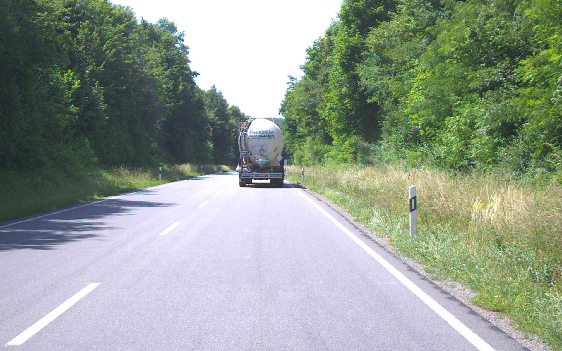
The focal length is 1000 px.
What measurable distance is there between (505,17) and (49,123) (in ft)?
80.9

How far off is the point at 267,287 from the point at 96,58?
59.8 metres

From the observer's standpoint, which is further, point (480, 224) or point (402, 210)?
point (402, 210)

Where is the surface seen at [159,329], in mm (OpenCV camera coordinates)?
(-1067, 1393, 8918)

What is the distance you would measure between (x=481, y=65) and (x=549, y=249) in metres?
22.1

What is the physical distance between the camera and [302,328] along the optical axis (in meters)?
9.15

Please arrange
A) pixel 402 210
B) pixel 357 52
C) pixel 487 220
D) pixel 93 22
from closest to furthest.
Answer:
pixel 487 220 → pixel 402 210 → pixel 357 52 → pixel 93 22

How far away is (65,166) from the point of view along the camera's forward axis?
53.2m

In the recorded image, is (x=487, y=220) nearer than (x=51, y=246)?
Yes

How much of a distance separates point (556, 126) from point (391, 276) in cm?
1395

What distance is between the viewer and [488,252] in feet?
51.4

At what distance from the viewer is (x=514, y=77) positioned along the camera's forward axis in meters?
29.4

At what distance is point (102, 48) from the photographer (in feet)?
227

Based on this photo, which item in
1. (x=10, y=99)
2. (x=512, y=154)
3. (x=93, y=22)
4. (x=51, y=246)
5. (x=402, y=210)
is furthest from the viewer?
(x=93, y=22)

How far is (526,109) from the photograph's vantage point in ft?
82.0

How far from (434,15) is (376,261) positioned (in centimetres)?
2670

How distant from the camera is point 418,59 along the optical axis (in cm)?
4485

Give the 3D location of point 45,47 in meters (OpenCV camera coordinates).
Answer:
(-10.58, -5.61, 45.39)

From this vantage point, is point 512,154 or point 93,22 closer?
point 512,154

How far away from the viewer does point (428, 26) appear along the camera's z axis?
46.5 meters

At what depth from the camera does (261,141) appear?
5385 centimetres

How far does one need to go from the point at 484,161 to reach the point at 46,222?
14.9 metres

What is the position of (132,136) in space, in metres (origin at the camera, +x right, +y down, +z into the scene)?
(-11.15, -2.71, 76.41)
